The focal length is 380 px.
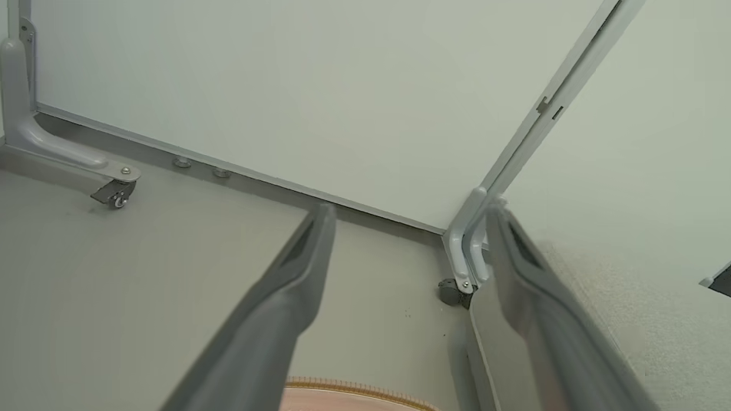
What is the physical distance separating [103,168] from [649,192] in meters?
1.27

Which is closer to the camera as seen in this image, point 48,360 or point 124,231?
point 48,360

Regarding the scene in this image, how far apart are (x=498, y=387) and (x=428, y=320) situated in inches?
10.14

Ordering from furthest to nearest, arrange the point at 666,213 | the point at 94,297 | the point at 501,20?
the point at 666,213 > the point at 501,20 > the point at 94,297

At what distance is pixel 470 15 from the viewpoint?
2.268 ft

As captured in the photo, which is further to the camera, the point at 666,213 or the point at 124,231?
the point at 666,213

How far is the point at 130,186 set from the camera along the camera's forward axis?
0.72 meters

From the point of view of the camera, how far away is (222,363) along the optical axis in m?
0.07

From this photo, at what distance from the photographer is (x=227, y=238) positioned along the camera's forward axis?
791 millimetres

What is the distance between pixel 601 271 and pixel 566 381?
62.0cm

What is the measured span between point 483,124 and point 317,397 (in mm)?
639

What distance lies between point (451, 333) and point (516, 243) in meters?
0.80

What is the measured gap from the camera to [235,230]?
0.82 m

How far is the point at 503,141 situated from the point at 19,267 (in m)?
0.92

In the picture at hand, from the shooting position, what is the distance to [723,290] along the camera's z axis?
3.972 feet

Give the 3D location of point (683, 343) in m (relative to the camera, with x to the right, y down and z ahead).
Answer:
(0.435, 0.191, 0.469)

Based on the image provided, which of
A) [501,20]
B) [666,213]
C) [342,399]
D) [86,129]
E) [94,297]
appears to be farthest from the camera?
[666,213]

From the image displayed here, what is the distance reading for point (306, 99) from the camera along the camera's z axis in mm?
775

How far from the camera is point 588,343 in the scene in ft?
0.21

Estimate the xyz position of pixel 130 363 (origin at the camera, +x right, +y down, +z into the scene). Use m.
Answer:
(-0.327, 0.221, 0.547)

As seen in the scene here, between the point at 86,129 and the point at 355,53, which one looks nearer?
the point at 355,53

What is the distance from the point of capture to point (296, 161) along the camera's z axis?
85.8cm

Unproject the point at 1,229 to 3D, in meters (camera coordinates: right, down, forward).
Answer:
(-0.578, 0.038, 0.619)
